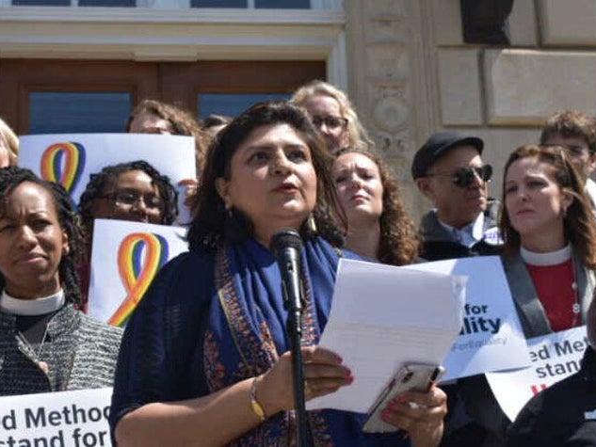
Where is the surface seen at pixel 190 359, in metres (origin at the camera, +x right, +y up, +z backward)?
(-0.27, -0.35, -3.49)

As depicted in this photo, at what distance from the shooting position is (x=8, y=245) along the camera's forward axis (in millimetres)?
4545

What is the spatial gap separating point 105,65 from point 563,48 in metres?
2.99

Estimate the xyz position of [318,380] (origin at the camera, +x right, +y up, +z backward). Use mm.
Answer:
(48, -363, -3160)

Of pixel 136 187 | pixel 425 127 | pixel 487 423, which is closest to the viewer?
pixel 487 423

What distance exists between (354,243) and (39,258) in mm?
1327

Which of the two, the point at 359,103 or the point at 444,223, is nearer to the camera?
the point at 444,223

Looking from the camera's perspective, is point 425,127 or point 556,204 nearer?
point 556,204

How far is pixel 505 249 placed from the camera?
17.5 feet

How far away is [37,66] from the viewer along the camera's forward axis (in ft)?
28.7

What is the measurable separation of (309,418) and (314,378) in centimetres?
32

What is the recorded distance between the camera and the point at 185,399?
3.46 m

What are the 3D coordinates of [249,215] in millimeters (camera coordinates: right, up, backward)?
(-131, 23, -3741)

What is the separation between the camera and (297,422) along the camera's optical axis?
114 inches

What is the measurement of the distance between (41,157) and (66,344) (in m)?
1.75

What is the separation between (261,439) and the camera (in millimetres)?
3385

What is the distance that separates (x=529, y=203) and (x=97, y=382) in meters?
1.91

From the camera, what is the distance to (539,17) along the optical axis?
29.5 feet

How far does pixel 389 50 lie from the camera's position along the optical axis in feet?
28.6

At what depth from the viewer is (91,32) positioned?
8.70 metres

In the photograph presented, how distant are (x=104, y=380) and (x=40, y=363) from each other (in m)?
0.21

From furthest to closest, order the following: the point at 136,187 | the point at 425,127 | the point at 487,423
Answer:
the point at 425,127 > the point at 136,187 > the point at 487,423

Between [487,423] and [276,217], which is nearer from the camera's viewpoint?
[276,217]
